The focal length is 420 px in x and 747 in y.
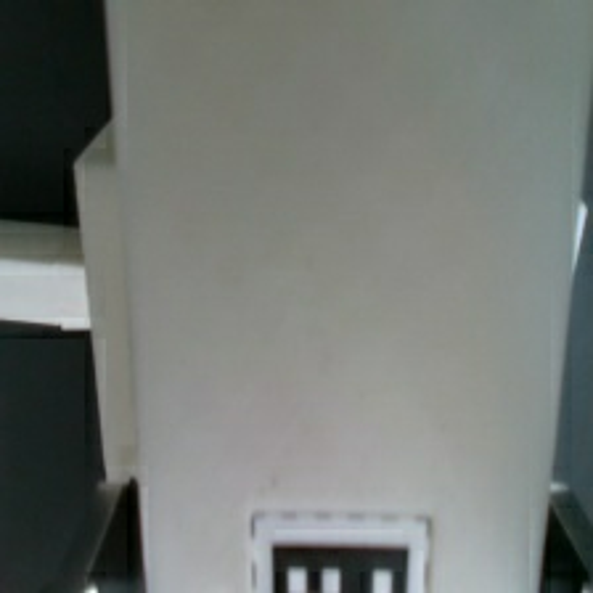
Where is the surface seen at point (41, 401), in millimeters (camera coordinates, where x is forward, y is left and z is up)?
(259, 161, -38)

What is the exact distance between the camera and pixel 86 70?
0.219 metres

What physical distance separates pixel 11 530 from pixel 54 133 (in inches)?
6.42

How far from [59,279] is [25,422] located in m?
0.083

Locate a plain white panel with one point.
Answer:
[332,266]

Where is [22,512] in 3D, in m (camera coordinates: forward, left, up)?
(0.279, 0.186, -0.083)

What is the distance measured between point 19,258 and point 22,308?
0.050ft

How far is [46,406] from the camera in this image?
0.855 feet

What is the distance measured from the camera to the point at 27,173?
0.229 m

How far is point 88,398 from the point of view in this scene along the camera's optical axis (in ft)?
0.854

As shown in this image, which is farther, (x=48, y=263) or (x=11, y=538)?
(x=11, y=538)

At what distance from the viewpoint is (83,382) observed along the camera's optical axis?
10.13 inches

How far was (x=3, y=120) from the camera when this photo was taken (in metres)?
0.223

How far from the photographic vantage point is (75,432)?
265 millimetres

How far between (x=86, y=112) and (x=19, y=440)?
13.1 centimetres

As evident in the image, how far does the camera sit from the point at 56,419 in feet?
0.863
